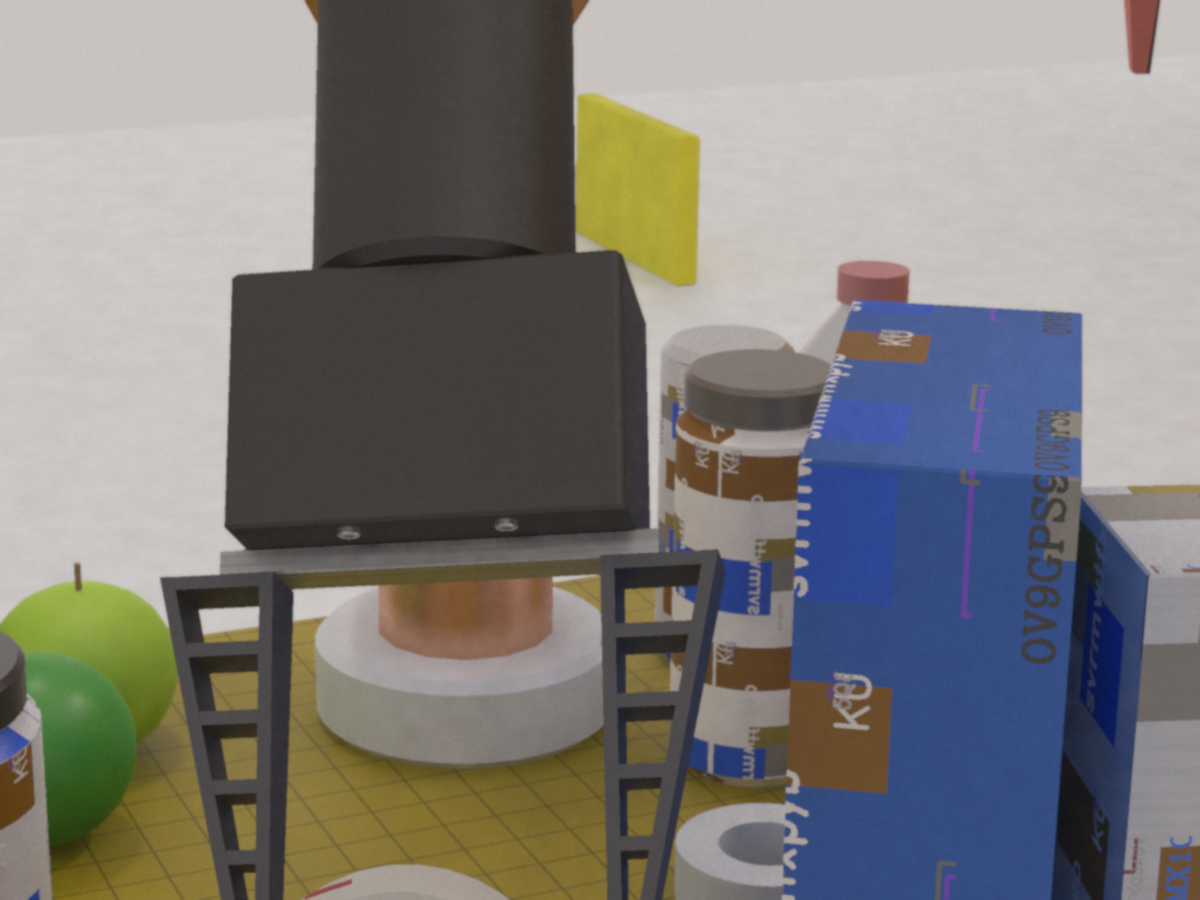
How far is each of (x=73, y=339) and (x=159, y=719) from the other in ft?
9.928

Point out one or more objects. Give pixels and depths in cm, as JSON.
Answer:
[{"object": "jar", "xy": [755, 541], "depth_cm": 90.8}]

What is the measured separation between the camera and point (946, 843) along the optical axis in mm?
636

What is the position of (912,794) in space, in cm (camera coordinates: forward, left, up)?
(63.4, -7.6, -8.4)

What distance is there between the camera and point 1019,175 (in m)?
5.106

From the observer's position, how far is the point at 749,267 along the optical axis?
4375mm

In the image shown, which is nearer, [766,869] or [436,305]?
[436,305]

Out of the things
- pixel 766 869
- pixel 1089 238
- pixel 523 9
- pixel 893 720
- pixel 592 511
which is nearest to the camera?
pixel 592 511

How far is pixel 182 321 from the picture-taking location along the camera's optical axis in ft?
13.140

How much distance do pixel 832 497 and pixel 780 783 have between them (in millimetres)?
349

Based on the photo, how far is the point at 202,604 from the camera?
1.887 feet

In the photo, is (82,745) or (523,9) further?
(82,745)

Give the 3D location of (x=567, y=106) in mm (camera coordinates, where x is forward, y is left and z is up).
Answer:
(589, 7, 78)

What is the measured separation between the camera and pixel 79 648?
0.925 meters

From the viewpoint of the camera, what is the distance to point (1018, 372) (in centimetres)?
68.4

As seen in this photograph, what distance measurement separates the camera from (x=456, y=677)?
0.948m

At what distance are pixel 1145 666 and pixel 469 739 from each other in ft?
1.089

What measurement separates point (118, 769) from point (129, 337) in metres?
3.102
